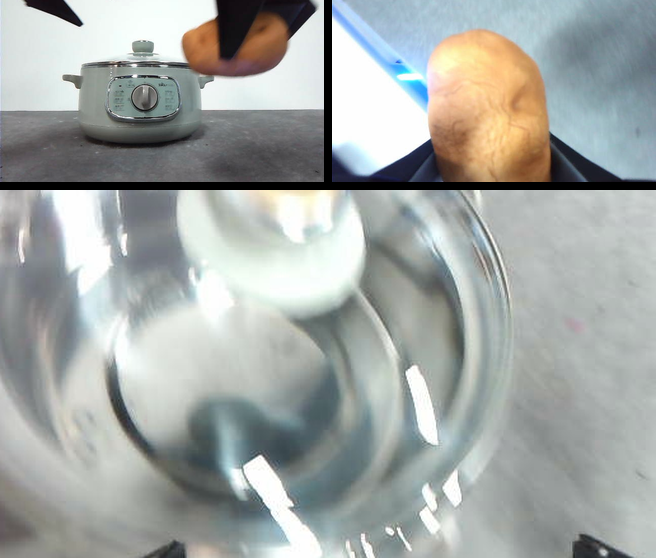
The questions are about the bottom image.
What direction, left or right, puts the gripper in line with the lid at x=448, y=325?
right

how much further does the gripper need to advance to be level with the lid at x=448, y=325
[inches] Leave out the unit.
7.8

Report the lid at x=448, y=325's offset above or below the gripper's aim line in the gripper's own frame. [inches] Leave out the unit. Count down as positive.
-0.8

